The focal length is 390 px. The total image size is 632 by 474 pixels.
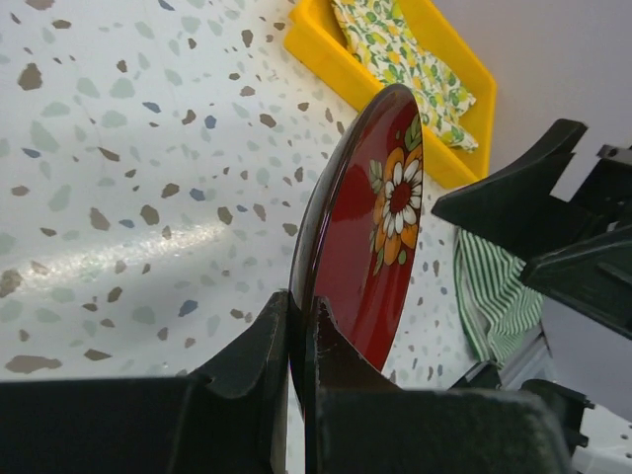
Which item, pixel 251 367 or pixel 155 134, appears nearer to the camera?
pixel 251 367

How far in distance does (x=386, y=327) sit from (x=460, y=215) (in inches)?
3.72

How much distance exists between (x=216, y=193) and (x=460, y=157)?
0.42m

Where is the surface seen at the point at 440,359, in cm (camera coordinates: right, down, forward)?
(16.7, 16.8, 53.9)

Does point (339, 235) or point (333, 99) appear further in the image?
point (333, 99)

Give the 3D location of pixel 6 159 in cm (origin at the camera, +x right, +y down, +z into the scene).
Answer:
(-23.5, -6.0, 28.3)

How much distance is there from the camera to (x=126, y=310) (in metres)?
0.31

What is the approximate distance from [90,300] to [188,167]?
0.15 meters

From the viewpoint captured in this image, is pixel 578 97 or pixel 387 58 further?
pixel 578 97

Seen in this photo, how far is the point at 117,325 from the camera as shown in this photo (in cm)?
30.6

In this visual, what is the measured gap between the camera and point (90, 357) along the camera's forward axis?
290 millimetres

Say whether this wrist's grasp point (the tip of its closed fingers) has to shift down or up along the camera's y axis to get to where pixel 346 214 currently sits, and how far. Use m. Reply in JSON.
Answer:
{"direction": "up", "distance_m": 0.035}

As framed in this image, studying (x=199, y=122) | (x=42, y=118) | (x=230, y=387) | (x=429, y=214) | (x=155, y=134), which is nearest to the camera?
(x=230, y=387)

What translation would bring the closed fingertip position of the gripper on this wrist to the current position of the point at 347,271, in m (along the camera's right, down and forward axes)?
(0.020, -0.010, 0.033)

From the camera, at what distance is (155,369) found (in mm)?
316

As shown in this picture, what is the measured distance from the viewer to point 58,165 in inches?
11.92

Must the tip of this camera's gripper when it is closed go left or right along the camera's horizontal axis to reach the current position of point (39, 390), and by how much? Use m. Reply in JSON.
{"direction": "left", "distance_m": 0.016}

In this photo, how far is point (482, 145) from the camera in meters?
0.62

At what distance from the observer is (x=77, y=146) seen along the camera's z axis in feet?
1.03

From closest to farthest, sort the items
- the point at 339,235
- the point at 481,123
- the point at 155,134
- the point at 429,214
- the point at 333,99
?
the point at 339,235 < the point at 155,134 < the point at 333,99 < the point at 429,214 < the point at 481,123

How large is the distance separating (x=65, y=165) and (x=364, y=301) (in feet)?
0.87

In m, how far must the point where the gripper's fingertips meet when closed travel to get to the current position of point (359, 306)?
0.07

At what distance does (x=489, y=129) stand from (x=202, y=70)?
46.9cm

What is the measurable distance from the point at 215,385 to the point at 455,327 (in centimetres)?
56.0

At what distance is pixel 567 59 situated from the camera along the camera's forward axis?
0.60 metres

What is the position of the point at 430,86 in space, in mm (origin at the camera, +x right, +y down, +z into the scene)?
(163, -232, 578)

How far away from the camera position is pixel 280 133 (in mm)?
447
